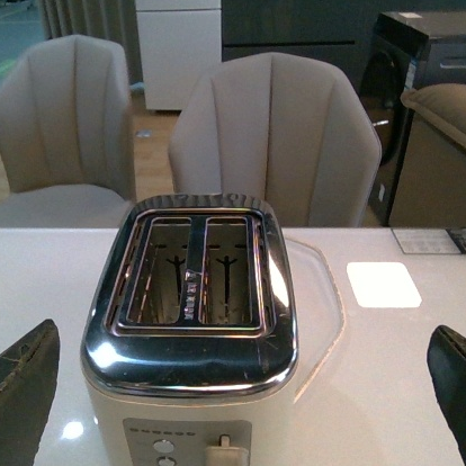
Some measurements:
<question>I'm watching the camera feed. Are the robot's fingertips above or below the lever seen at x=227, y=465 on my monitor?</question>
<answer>above</answer>
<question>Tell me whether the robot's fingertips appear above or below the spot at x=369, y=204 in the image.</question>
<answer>below</answer>
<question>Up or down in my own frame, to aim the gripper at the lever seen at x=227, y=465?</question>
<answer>down</answer>
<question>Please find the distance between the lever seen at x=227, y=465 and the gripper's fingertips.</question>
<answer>23.8 centimeters</answer>
